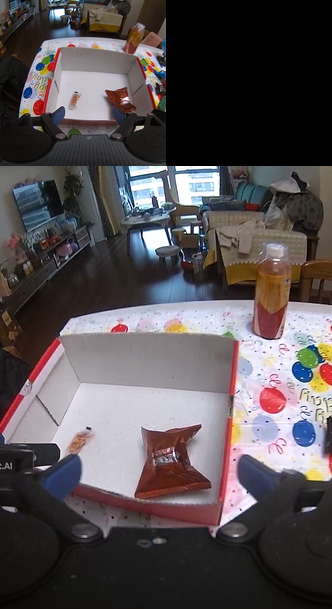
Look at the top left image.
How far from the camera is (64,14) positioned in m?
2.659

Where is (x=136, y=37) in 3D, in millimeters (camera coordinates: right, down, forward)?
(259, -226, 377)

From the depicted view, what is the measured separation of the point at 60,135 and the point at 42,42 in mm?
2026

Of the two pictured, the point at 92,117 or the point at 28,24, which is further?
the point at 28,24

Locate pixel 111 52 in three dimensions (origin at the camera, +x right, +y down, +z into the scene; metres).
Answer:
(0.095, -0.103, 0.297)

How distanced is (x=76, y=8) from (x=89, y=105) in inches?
159.76

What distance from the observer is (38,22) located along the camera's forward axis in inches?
92.21

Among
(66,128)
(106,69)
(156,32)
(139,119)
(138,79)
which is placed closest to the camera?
(139,119)

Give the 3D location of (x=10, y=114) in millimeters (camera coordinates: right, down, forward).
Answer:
(-303, 129, 295)

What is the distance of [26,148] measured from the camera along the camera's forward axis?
0.129 feet

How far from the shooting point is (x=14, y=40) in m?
1.736

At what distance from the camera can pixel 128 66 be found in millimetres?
338

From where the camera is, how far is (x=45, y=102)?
189 mm

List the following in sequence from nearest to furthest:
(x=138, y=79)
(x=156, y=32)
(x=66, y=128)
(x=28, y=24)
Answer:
1. (x=66, y=128)
2. (x=138, y=79)
3. (x=156, y=32)
4. (x=28, y=24)

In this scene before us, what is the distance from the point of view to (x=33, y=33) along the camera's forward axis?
1.915 m

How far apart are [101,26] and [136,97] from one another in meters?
1.873

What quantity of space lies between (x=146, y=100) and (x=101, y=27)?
1934mm

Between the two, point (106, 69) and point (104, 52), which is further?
point (106, 69)

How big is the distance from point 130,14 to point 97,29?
874 millimetres

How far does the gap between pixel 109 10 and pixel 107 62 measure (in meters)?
1.994

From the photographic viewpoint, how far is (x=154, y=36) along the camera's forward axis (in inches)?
27.63

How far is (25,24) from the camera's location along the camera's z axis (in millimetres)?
2291
